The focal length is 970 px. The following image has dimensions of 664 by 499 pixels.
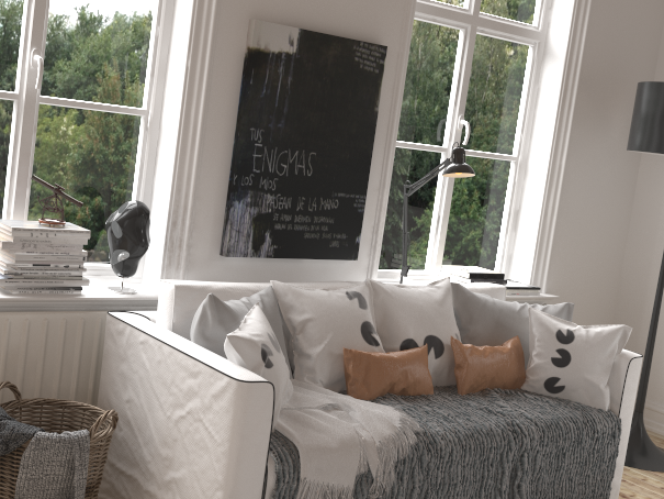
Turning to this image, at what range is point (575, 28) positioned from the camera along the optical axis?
491cm

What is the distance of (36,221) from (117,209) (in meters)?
0.29

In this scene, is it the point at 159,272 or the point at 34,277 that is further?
the point at 159,272

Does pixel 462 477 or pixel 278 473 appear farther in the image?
pixel 462 477

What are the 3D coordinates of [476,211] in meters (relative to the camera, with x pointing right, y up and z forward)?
(0.73, 0.19, 4.97)

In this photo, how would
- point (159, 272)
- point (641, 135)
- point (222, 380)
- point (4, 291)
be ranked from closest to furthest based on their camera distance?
point (222, 380) → point (4, 291) → point (159, 272) → point (641, 135)

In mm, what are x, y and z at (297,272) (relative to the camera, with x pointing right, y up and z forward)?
(-142, -93, 4031)

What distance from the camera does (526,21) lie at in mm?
4949

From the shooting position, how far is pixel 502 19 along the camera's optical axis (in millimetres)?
4809

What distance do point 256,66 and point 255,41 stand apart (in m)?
0.09

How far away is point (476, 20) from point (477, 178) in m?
0.78

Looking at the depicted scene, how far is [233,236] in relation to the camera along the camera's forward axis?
12.3 ft

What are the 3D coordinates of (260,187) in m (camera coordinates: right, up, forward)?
(-0.28, 0.24, 3.78)

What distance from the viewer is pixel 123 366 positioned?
3208mm

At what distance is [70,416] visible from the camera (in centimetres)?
316

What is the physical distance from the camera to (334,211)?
13.3ft

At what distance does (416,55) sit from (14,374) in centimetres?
235

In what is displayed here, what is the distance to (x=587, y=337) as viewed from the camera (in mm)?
3892

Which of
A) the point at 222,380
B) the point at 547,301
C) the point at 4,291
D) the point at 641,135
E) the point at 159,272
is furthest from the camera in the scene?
the point at 547,301

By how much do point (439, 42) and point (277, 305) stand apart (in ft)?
5.89

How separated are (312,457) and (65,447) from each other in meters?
0.72

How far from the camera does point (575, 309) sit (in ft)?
17.3
